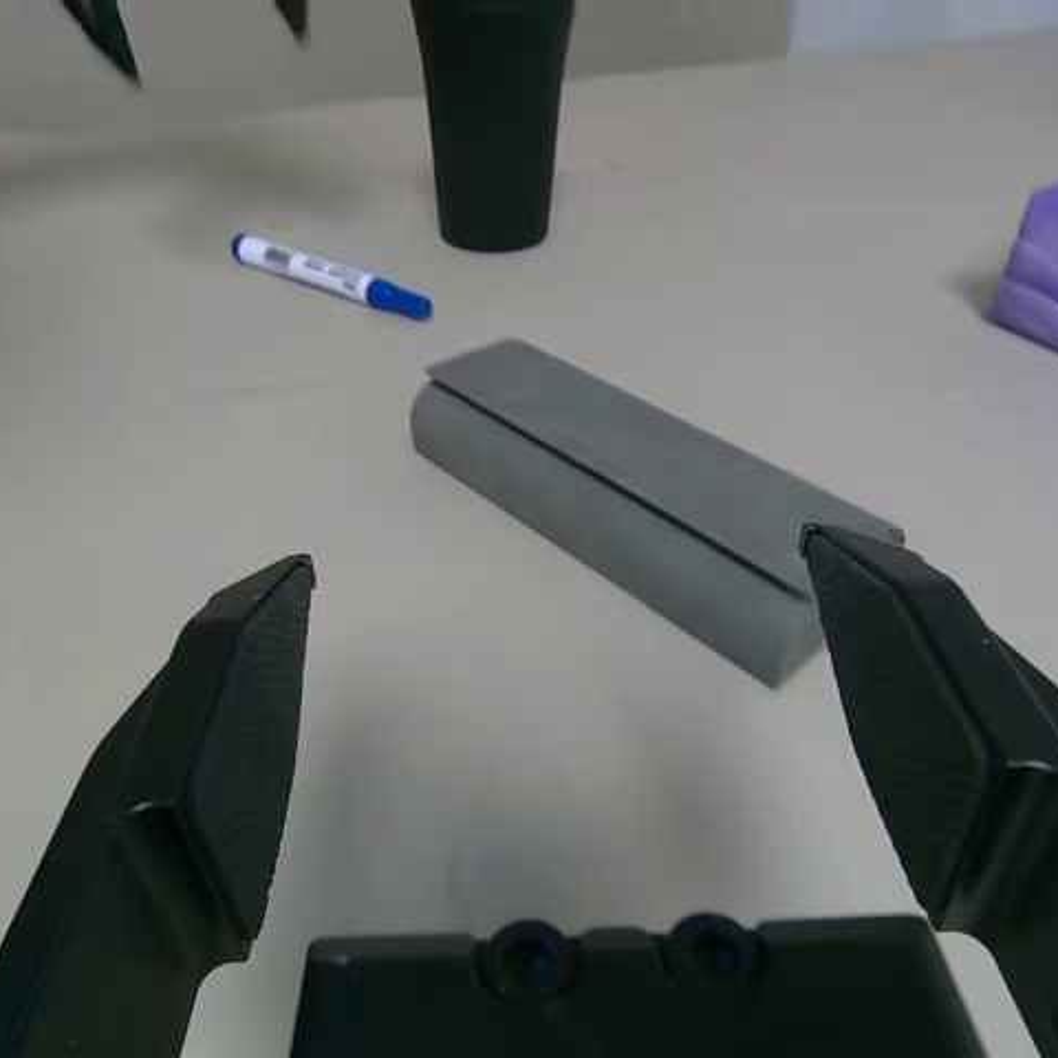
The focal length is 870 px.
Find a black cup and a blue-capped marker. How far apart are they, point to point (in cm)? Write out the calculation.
Black cup: at (492, 54), depth ≈ 40.4 cm
Blue-capped marker: at (364, 287), depth ≈ 41.4 cm
Gap in the image plane ≈ 12.4 cm
Depth gap = 41.4 - 40.4 = 1.0 cm
Straight-line distance = √(gap in the image plane² + depth gap²) = √(12.4² + 1.0²) = 12.4 cm
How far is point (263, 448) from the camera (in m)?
0.319
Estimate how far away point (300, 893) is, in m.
0.181
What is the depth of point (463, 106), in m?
0.423
